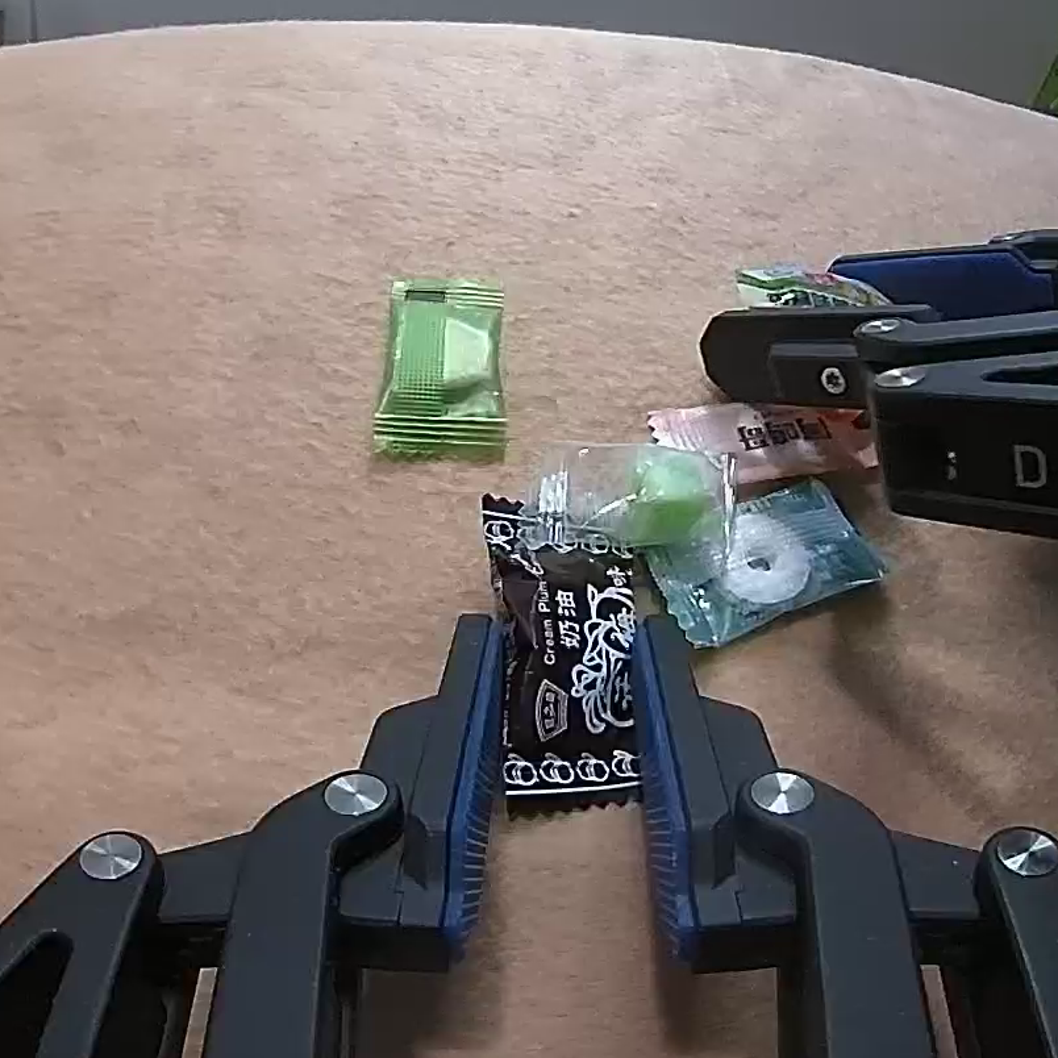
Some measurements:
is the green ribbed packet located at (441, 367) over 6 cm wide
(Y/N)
N
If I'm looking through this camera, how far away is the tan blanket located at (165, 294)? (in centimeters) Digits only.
16.4
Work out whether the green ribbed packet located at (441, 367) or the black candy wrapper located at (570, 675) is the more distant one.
green ribbed packet
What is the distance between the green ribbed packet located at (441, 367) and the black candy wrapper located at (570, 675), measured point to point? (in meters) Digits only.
0.067
